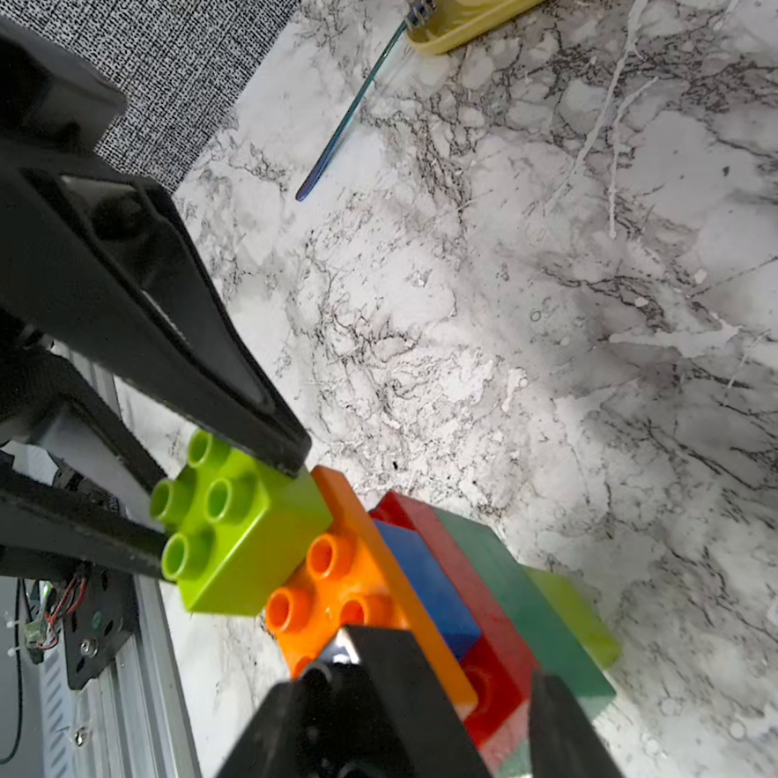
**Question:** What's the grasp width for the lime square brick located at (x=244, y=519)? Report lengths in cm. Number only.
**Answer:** 3.5

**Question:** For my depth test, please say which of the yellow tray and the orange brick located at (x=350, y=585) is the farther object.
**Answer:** yellow tray

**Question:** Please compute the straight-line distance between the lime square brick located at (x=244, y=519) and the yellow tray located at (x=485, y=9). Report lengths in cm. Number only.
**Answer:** 33.8

